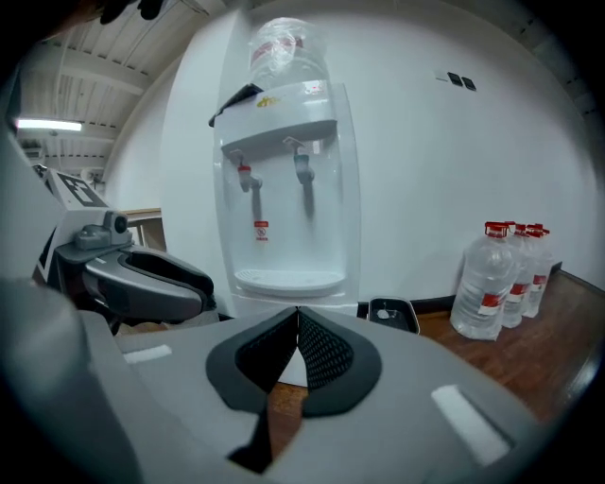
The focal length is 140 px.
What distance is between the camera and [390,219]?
0.55m

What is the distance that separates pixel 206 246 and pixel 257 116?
0.54 metres

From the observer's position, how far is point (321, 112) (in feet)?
0.65

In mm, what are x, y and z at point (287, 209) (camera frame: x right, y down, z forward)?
(-28, -58, 280)

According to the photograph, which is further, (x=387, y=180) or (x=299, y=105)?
(x=387, y=180)

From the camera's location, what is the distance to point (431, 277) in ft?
1.81

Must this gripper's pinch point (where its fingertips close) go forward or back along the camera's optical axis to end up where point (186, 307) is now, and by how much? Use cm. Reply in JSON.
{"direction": "back", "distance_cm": 2.8}

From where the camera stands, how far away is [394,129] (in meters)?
0.47

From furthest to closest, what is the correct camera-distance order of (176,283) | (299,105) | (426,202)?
(426,202)
(299,105)
(176,283)

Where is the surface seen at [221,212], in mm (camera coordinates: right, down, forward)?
(-174, -56, 282)

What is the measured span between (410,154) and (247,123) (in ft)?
2.12

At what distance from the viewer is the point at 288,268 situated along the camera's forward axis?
0.30 m

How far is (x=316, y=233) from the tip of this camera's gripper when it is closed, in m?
0.18

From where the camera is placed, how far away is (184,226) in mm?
568

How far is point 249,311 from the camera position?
0.32m

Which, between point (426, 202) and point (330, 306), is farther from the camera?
point (426, 202)

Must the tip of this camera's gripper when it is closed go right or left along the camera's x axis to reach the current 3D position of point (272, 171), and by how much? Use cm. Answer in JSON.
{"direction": "left", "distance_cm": 5.3}

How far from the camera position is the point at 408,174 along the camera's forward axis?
49.6 centimetres

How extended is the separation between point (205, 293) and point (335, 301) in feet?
0.73

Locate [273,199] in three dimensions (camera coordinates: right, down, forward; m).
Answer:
(-0.058, -0.079, 0.283)

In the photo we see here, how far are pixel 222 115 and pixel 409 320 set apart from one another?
2.729 ft

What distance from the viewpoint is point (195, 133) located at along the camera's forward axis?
47.7cm

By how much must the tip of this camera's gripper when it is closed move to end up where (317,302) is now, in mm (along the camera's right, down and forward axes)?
(37, 75, 160)

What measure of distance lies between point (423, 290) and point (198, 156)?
1234 millimetres

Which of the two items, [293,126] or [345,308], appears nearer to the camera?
[293,126]

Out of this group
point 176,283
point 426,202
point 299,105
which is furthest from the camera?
point 426,202

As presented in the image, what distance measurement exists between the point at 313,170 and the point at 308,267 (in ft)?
0.63
